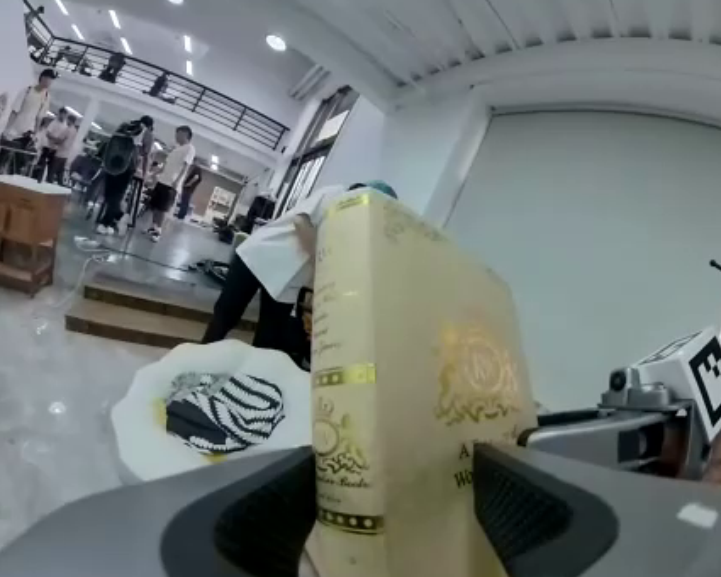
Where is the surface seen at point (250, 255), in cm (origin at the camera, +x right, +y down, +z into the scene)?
(-51.2, -15.9, 117.4)

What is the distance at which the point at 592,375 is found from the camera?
82.3 cm

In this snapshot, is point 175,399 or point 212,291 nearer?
point 175,399

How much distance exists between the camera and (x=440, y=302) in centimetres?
10.8

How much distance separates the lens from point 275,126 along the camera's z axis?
6265mm

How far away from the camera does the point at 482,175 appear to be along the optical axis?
65.08 inches

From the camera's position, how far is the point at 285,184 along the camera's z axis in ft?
19.81

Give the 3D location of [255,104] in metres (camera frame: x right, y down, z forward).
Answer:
(-2.774, -4.747, 5.849)

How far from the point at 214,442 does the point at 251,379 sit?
33.3 centimetres

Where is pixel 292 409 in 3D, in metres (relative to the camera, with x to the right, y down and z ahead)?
(-0.293, 0.494, 0.982)

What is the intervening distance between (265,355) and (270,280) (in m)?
0.37

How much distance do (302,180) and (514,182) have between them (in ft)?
15.17

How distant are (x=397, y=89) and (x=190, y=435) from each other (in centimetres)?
324.2

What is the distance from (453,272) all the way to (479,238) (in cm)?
162.3

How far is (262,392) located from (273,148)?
6.88m

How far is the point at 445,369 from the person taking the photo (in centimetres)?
9.7

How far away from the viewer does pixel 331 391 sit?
0.269ft

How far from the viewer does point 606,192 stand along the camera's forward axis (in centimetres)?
96.5

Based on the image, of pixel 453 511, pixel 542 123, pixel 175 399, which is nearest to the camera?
pixel 453 511

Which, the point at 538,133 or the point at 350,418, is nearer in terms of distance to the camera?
the point at 350,418

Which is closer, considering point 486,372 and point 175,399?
point 486,372

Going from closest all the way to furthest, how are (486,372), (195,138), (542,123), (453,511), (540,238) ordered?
1. (453,511)
2. (486,372)
3. (540,238)
4. (542,123)
5. (195,138)

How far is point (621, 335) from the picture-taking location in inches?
30.41
